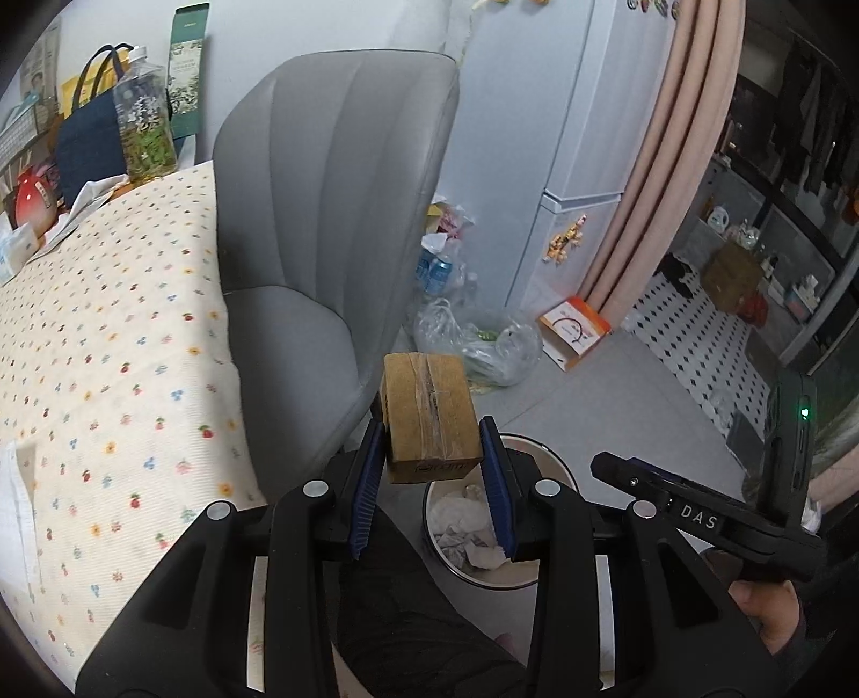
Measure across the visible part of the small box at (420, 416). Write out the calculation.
Real span ≈ 3.3 cm
Edge pixels: (384, 420), (474, 411)
Span in the image = √((474 - 384)² + (420 - 411)²) = 90 px
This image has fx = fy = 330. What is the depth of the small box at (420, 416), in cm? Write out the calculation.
Depth = focal length · real span / span in the image = 330 · 3.3 / 90 = 12.1 cm
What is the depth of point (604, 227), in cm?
100.3
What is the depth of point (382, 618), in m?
0.255
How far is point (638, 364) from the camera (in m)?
1.220
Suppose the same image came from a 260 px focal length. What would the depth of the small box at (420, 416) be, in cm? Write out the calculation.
Depth = focal length · real span / span in the image = 260 · 3.3 / 90 = 9.5 cm
